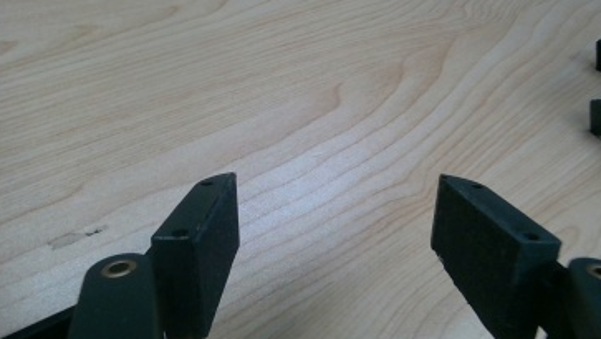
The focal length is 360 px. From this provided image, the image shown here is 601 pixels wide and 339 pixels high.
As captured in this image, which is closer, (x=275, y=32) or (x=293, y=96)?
(x=293, y=96)

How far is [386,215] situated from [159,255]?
0.111 meters

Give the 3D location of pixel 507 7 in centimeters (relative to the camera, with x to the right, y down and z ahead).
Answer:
(16.8, -13.1, 29.3)

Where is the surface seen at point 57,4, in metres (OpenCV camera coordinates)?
(-0.132, -0.090, 0.197)

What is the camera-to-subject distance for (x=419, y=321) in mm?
135

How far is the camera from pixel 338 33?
0.228m

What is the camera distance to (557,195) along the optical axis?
0.185 metres

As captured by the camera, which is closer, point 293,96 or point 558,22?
point 293,96

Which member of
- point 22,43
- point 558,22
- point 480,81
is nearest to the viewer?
point 22,43

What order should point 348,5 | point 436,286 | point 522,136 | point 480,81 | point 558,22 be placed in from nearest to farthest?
point 436,286 < point 522,136 < point 480,81 < point 348,5 < point 558,22

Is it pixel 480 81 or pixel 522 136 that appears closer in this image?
pixel 522 136

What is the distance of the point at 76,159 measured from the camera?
5.77 inches

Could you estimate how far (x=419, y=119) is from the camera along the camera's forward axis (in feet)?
0.648

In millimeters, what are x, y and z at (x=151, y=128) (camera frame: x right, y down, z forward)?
(-67, -19, 162)

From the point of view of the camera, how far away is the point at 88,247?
0.128 meters

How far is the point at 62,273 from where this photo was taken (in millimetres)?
122

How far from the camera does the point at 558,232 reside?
6.77 inches

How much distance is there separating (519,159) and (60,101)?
23.0 centimetres

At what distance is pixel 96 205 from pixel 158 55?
0.090 m

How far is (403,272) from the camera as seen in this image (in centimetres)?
14.5

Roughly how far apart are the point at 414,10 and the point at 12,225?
266mm

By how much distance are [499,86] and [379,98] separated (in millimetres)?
88

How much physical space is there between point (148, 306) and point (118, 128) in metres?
0.123
